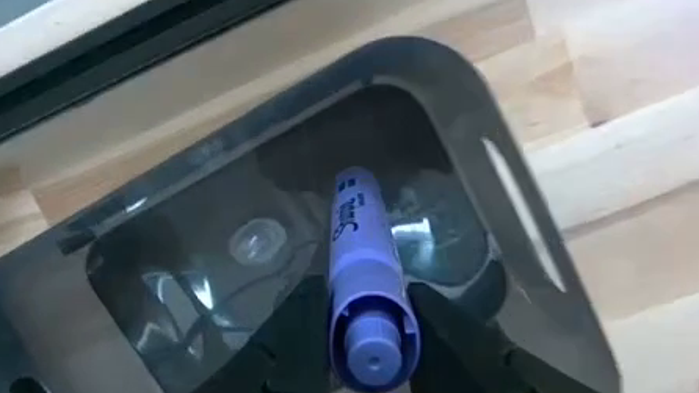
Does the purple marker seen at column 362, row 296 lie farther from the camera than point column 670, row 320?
No
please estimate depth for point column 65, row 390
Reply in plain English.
Roughly 24.8 centimetres.
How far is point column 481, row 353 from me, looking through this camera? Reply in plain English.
7.3 centimetres from the camera.
